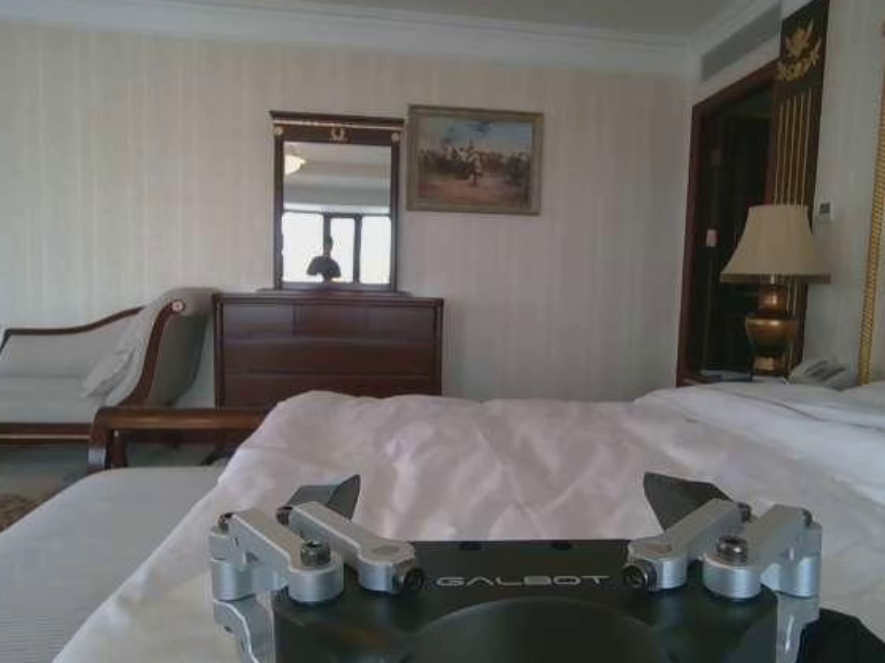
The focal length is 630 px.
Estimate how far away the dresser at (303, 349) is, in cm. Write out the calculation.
Actual size ≈ 112.9 cm
Edge pixels: (216, 349), (440, 349)
Size in the image = 440 − 216 = 224 px
Distance = focal length × actual size / size in the image = 630 × 112.9 / 224 = 317.5 cm
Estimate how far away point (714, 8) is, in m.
3.380
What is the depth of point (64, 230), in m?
3.396
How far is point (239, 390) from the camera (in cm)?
314.4
